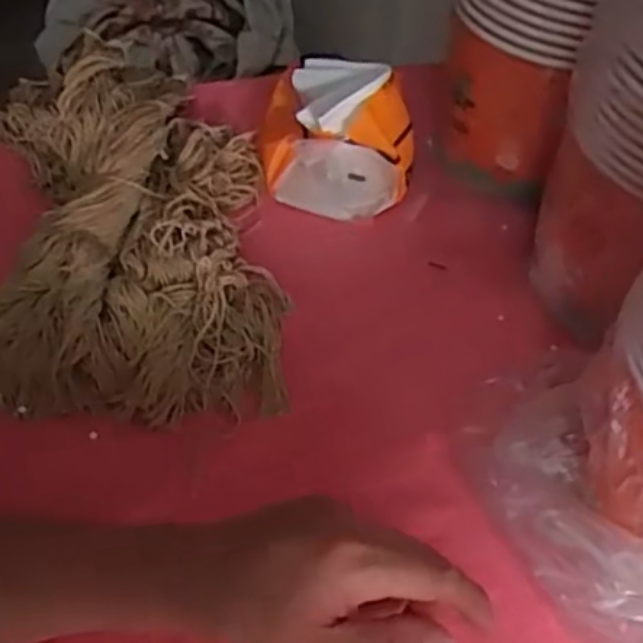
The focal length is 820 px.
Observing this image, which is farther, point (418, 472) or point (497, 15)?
point (497, 15)

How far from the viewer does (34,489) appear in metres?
0.488

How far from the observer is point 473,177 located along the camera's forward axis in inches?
27.96

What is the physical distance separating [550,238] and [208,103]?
14.02 inches

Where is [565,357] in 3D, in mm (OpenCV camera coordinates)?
(169, 26, 584)

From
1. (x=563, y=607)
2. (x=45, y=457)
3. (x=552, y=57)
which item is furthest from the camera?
(x=552, y=57)

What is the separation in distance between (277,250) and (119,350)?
0.576 ft

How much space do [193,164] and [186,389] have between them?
0.202 metres

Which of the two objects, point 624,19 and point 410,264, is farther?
point 410,264

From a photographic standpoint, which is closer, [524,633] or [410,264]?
[524,633]

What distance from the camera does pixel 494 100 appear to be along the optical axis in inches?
25.91

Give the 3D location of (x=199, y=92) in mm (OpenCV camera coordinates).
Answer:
(-116, -214, 788)

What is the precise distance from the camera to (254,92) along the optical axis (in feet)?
2.568

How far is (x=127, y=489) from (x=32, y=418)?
85mm

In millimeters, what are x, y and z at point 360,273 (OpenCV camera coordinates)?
(29, -36, 638)

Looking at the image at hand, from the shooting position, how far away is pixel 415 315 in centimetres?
62.0

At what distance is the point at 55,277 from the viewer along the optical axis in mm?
549

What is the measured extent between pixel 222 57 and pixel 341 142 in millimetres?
666

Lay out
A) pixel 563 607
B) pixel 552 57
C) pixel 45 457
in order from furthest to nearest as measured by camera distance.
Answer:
pixel 552 57 > pixel 45 457 > pixel 563 607

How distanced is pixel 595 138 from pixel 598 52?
0.050 m

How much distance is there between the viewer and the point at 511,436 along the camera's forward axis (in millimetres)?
506

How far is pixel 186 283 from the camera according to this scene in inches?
22.22

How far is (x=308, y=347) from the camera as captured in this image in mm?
615
